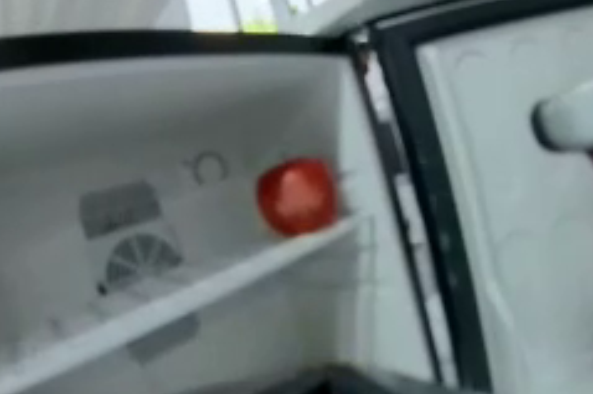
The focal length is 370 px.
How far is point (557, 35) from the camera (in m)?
0.32
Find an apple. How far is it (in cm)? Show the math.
Location: (296, 197)
Edge pixels: (259, 205), (337, 188)
Apparent span = sqrt((337 - 259)^2 + (205 - 188)^2) = 80 px
Actual span: about 7.2 cm
Distance = focal length * actual span / apparent span = 370 * 7.2 / 80 = 33.3 cm
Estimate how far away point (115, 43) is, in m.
0.21
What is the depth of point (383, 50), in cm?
32.7
